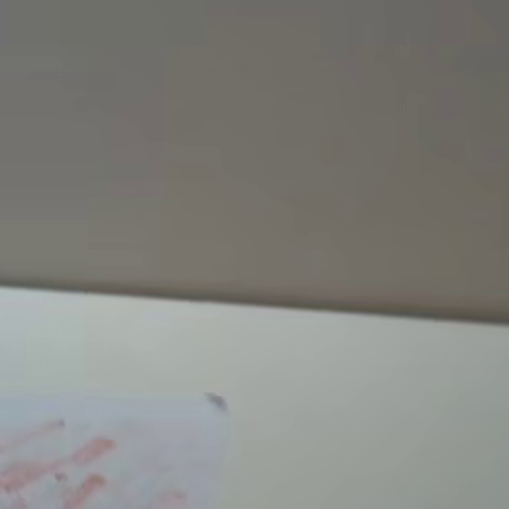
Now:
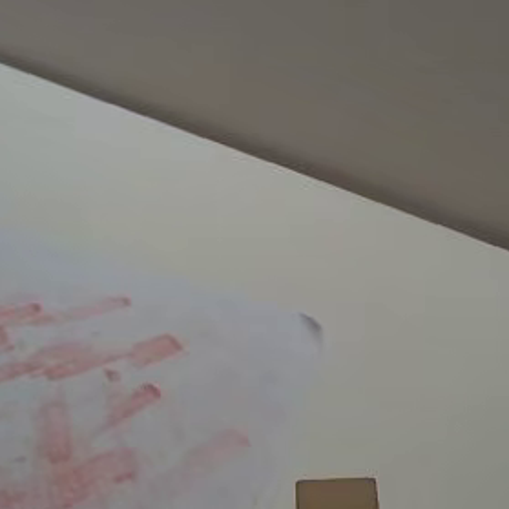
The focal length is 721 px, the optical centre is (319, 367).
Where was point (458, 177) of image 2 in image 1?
[307, 272]
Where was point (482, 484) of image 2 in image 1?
[382, 480]
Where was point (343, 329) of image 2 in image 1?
[245, 401]
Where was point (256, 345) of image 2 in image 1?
[176, 428]
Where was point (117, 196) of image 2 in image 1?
[36, 351]
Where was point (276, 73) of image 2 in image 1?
[146, 230]
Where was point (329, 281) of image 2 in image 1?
[225, 371]
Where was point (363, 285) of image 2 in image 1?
[253, 367]
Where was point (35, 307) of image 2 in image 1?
out of view
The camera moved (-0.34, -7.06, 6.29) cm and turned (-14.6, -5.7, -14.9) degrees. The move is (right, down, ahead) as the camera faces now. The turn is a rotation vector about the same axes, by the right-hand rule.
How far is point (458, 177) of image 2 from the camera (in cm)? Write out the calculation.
In image 1: (307, 272)
Lens distortion: small
With the camera's turn undone = (307, 272) rotated by (14.6, 5.7, 14.9) degrees = (432, 85)
Shift in y = 85 - 177 = -92 px
Pixels from centre = 85 - 367 = -282 px
Depth = (focal length * move down - pixels from centre * move ahead) / shift = (721 * (-7.06) - (-282) * 6.29) / (-92) = (-5090.26 - (-1773.78)) / (-92) = -3316.48 / (-92) = 36.0 cm
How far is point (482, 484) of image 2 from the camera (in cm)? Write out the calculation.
In image 1: (382, 480)
Lens distortion: small
With the camera's turn undone = (382, 480) rotated by (14.6, 5.7, 14.9) degrees = (446, 319)
Shift in y = 319 - 484 = -165 px
Pixels from centre = 319 - 367 = -48 px
Depth = (focal length * move down - pixels from centre * move ahead) / shift = (721 * (-7.06) - (-48) * 6.29) / (-165) = (-5090.26 - (-301.92)) / (-165) = -4788.34 / (-165) = 29.0 cm
